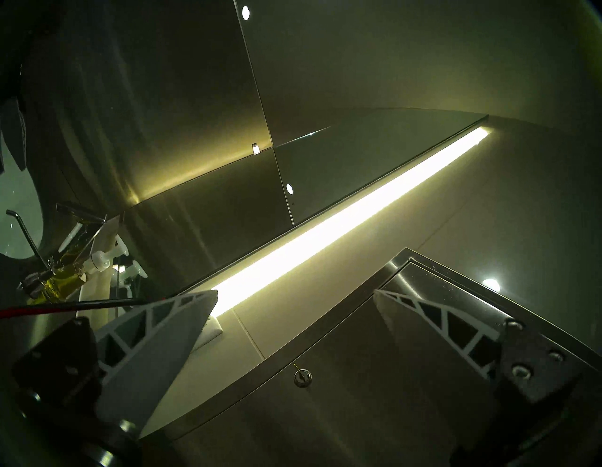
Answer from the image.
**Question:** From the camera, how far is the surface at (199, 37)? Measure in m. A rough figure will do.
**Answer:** 0.83 meters from the camera.

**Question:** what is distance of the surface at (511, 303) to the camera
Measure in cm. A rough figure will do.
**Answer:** 27 centimeters.

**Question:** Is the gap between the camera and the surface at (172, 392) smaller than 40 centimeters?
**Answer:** Yes.

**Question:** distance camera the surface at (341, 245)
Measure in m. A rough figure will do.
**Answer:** Estimated at 0.46 meters.

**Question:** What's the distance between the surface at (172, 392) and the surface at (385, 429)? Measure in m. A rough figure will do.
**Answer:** About 0.27 meters.

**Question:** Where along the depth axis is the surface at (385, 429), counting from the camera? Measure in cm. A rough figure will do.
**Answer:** The camera is 20 centimeters from the surface at (385, 429).

